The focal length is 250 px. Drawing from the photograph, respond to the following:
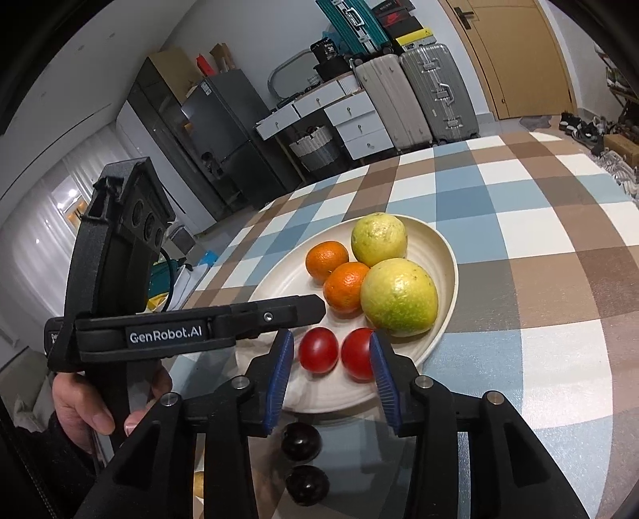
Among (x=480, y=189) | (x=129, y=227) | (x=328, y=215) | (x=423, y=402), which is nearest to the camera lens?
(x=423, y=402)

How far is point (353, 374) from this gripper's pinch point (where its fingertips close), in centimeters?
3.1

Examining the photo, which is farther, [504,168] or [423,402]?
[504,168]

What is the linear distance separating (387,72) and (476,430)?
6.094 ft

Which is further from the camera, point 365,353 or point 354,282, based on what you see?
point 354,282

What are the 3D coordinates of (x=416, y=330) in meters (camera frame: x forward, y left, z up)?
(0.137, -0.051, -0.032)

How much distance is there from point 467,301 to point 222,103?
94.92 inches

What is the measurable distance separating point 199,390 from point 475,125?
1965 mm

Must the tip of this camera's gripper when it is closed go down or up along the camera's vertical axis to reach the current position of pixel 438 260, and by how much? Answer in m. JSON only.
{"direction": "up", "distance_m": 0.049}

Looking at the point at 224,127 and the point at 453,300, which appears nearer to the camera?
the point at 453,300

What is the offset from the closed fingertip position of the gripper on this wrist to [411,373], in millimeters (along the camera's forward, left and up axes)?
(-44, -29, -1)

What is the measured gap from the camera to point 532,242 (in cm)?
15.3

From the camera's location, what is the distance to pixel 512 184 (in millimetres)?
211

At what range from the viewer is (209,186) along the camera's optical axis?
9.425 feet

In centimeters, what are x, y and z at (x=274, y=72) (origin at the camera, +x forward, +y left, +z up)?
(170.7, 54.3, 196.1)

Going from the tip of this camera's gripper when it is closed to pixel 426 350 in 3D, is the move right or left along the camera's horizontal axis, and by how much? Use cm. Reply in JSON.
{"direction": "right", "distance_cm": 5.1}

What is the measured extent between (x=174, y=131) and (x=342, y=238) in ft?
10.904

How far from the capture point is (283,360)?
3.87 inches

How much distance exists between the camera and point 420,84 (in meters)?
1.200

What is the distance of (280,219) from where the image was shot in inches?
18.40

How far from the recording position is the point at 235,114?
5.690 feet

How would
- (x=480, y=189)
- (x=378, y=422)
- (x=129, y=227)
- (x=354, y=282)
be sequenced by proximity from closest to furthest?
(x=129, y=227)
(x=378, y=422)
(x=354, y=282)
(x=480, y=189)

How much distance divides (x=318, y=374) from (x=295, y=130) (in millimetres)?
2353

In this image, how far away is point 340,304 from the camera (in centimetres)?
18.1

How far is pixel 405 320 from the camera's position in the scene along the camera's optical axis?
0.135 metres

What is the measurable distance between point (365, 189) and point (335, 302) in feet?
0.842

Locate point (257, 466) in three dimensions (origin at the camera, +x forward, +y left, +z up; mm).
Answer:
(137, 55, -143)
